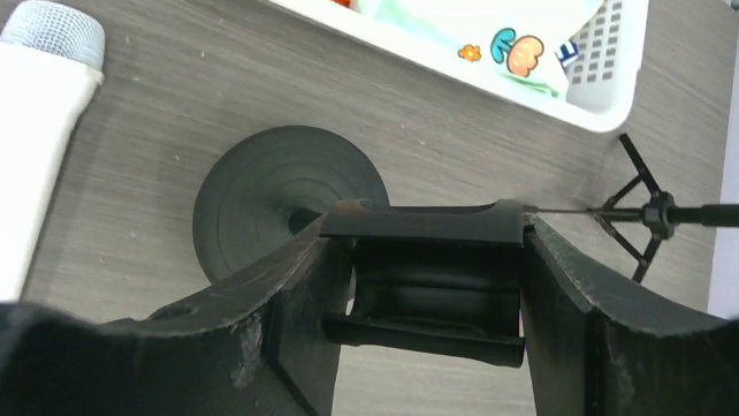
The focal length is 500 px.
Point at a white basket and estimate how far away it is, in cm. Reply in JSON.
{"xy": [603, 70], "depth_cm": 39.9}
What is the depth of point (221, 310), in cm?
7.5
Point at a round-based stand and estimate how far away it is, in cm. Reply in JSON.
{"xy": [296, 168], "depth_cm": 27.6}
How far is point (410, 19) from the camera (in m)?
0.34
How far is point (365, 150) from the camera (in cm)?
38.2
